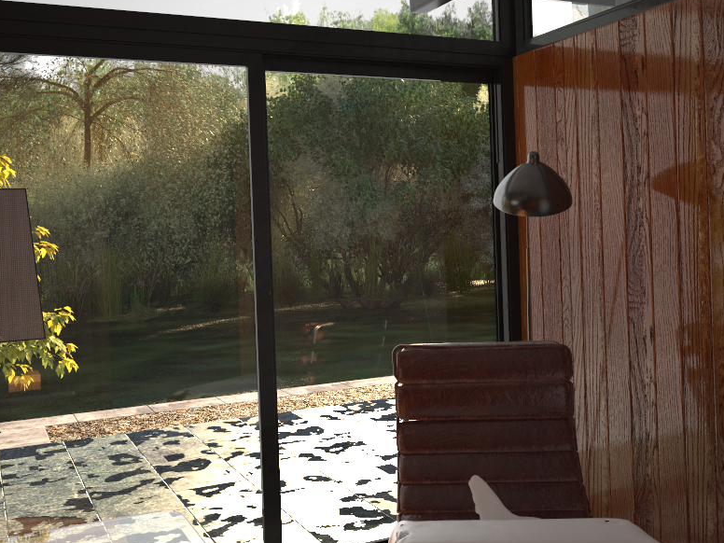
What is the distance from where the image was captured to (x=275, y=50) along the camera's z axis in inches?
116

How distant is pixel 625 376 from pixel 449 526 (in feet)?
3.79

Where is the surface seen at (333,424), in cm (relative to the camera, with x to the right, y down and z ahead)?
(-11, 58, 315)

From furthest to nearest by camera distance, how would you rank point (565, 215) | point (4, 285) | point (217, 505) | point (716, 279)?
point (565, 215)
point (217, 505)
point (716, 279)
point (4, 285)

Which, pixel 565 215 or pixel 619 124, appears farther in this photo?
pixel 565 215

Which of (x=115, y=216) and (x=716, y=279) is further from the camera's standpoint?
(x=115, y=216)

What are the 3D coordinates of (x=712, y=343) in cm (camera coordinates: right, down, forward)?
(108, 22, 254)

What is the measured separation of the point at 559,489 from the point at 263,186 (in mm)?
1420

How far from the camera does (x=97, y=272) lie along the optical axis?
8.94 ft

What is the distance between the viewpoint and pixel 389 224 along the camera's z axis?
127 inches

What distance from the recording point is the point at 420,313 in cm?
329

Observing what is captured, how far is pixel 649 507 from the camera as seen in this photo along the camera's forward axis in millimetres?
2826

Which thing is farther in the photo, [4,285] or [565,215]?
[565,215]

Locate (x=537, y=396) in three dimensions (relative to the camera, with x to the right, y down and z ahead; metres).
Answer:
(0.57, 0.41, 2.69)

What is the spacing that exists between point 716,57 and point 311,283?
1.57 metres

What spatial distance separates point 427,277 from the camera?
3305 mm

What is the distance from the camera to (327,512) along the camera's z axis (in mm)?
3149

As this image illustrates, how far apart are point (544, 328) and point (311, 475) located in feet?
3.52

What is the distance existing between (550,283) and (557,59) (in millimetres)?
862

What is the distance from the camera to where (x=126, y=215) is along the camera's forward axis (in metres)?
2.76

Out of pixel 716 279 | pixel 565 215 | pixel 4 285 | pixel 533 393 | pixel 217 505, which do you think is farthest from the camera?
pixel 565 215

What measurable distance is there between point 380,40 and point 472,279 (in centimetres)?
103

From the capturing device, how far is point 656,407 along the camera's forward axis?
2771mm
